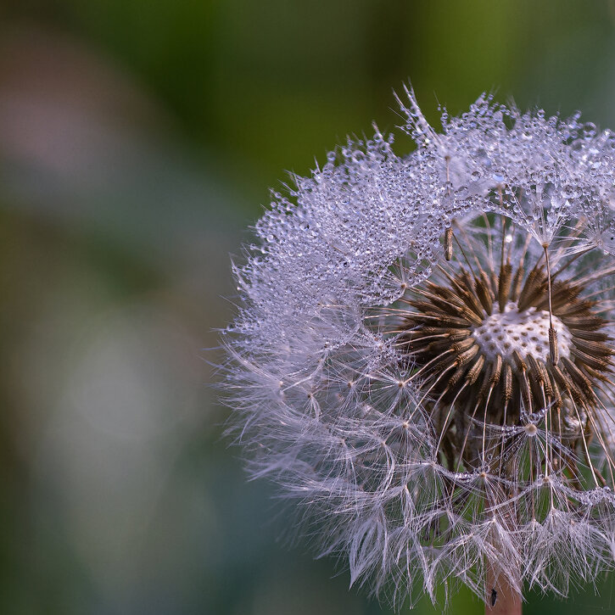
Q: In this picture, how far from the camera is the dandelion seed head?
A: 7.0 cm
B: 1.5 cm
C: 3.2 cm
A: A
Q: Compared to 3 cm, is the brown bristle cluster wider?
A: Yes
B: No
A: B
Q: How distant is the seed head center disc at [520, 334] from the brown bristle cluster at [509, 356] in centimetres?
A: 0.2 cm
